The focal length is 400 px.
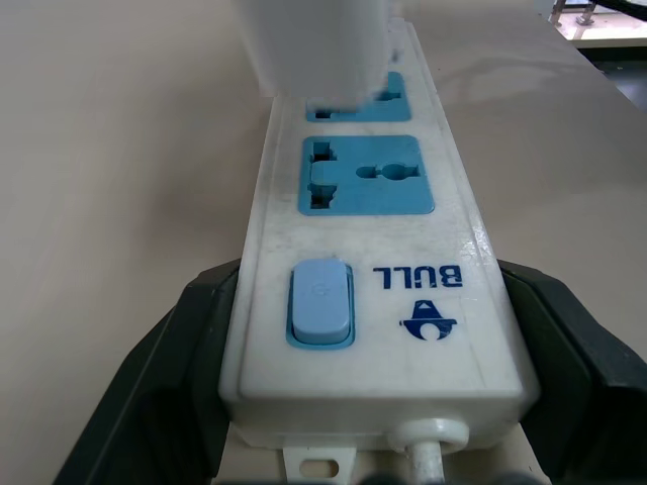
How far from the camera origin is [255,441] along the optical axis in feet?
0.279

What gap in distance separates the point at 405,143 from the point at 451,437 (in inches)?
3.00

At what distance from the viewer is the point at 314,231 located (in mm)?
93

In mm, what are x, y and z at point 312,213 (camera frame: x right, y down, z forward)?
(-3, -7, 97)

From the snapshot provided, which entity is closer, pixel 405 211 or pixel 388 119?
pixel 405 211

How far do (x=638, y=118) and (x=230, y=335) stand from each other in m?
0.213

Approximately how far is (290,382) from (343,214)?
4.3 cm

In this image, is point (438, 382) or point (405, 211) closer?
point (438, 382)

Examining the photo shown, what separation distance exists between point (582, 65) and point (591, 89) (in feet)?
0.088

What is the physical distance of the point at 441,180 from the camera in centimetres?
10.5

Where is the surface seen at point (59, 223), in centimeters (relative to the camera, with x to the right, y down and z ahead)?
(-9.3, -0.7, 13.9)

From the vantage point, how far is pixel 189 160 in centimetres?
16.4

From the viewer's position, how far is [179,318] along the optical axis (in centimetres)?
7.0

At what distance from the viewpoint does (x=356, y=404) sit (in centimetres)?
7.0

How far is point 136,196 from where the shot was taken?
0.149 m

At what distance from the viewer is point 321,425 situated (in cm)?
7.8

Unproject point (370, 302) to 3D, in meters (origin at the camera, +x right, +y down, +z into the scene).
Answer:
(0.009, 0.012, 0.080)

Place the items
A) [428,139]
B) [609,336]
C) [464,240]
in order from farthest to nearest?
[428,139]
[464,240]
[609,336]

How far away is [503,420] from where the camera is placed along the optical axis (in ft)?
0.243

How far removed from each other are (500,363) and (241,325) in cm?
4.8

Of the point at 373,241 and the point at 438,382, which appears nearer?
the point at 438,382

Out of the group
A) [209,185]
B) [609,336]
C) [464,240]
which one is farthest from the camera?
[209,185]

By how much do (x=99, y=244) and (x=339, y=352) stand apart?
0.100 meters
